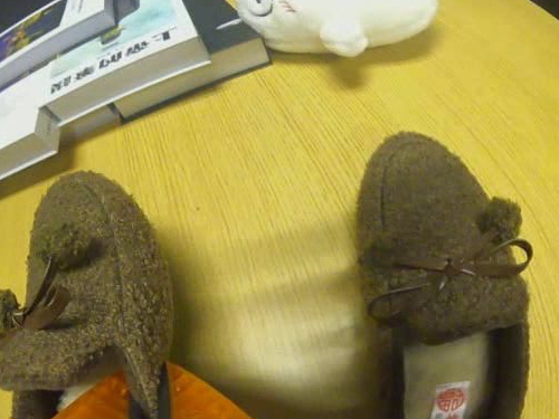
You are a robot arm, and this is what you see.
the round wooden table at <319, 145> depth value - 28 cm
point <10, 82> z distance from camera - 31 cm
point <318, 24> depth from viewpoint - 27 cm
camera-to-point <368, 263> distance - 18 cm
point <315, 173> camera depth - 27 cm
